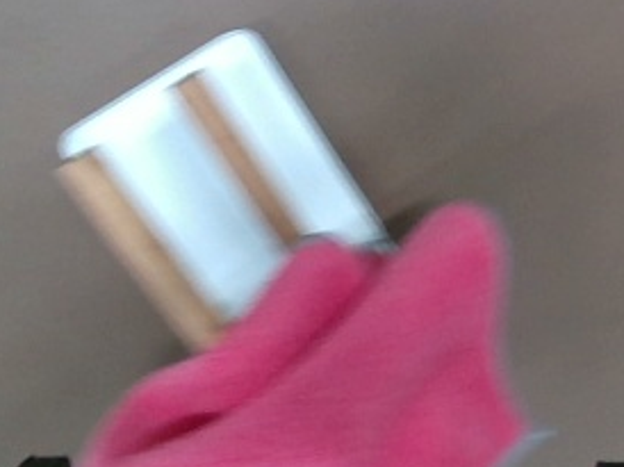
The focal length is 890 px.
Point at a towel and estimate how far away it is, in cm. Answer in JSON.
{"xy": [349, 420], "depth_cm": 32.8}
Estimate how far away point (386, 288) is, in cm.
34.8
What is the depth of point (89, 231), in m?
0.432
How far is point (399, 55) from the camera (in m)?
0.442
